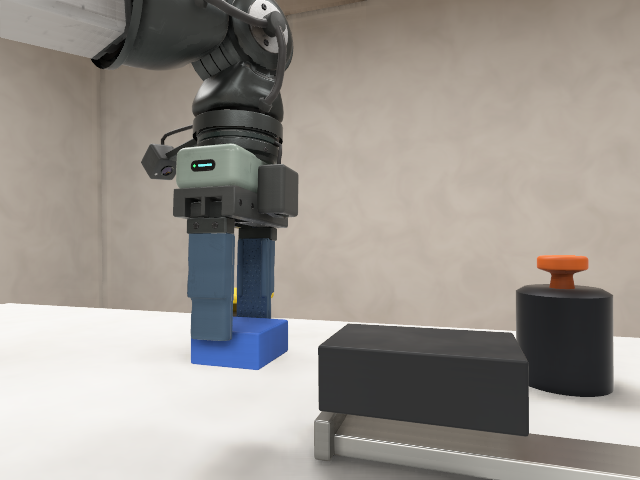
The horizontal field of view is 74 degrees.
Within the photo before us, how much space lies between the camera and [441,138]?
4033mm

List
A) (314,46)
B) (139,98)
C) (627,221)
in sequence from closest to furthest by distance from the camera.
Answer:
(627,221)
(314,46)
(139,98)

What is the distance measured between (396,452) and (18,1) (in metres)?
0.341

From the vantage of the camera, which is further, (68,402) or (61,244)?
(61,244)

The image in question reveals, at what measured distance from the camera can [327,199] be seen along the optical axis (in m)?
4.387

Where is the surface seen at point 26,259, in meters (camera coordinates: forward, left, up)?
(4.377, 3.000, -0.199)

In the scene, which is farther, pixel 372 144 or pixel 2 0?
pixel 372 144

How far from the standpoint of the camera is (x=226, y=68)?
0.324 meters

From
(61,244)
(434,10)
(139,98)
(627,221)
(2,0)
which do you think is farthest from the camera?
(139,98)

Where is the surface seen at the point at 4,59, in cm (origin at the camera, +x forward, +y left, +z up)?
(417.8, 307.8, 176.1)

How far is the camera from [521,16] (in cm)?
381.2

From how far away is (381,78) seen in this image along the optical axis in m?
4.206

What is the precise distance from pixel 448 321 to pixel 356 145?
1.926 m

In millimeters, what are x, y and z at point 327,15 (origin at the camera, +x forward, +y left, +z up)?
(4374, -77, 2293)

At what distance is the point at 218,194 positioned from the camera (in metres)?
0.287

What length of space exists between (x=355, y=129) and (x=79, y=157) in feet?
10.634

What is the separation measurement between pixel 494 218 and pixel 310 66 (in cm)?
238.7

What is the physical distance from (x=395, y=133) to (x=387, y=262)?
125.9 cm

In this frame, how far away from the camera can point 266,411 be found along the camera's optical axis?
0.384 metres

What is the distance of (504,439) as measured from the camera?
0.296m

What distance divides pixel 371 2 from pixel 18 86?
3.633 m

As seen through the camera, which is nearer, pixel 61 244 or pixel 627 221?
pixel 627 221

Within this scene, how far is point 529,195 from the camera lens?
3801mm
